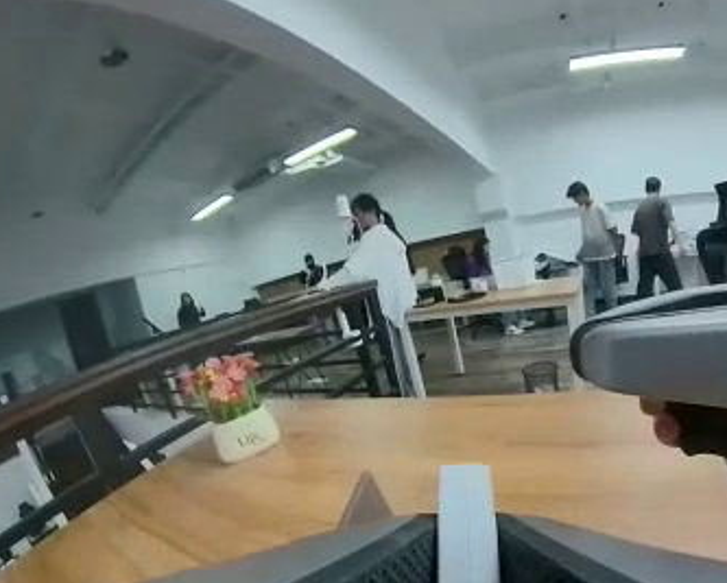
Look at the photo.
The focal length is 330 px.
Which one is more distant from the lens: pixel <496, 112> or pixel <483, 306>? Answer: Pixel <496, 112>.
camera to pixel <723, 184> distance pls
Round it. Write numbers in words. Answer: Sixty-eight centimetres.
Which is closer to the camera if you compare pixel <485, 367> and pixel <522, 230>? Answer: Pixel <485, 367>.
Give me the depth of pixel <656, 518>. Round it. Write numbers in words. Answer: Twenty-one centimetres.
